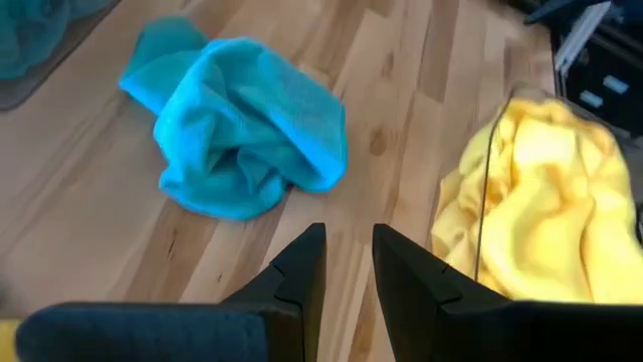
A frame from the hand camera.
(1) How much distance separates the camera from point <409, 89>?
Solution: Roughly 15.4 inches.
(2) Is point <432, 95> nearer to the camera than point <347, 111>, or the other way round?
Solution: Point <347, 111>.
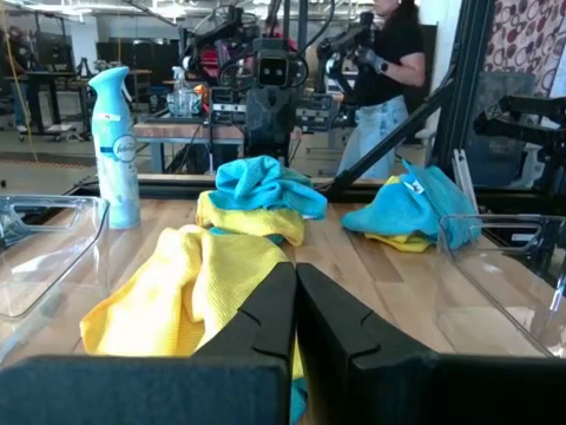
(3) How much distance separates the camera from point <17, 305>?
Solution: Roughly 15.6 inches.
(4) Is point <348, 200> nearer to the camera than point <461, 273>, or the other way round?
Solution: Point <461, 273>.
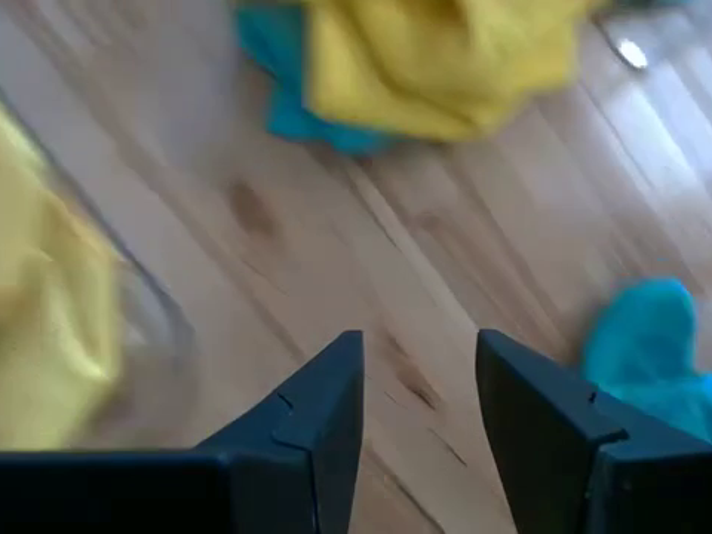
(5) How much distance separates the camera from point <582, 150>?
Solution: Roughly 12.8 inches.
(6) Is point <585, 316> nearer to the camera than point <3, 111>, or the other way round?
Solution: Point <3, 111>.
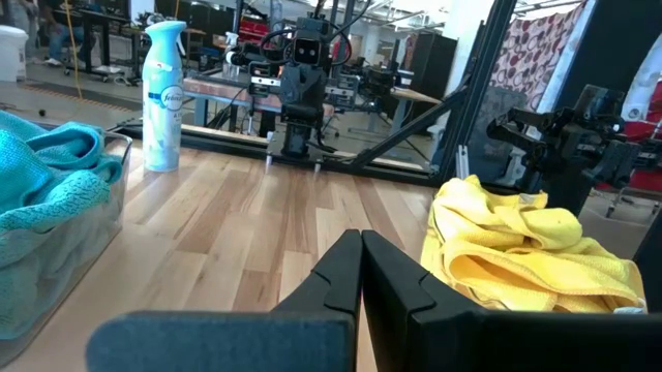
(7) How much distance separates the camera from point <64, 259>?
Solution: Roughly 10.9 inches.
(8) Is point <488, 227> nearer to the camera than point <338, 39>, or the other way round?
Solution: Point <488, 227>.
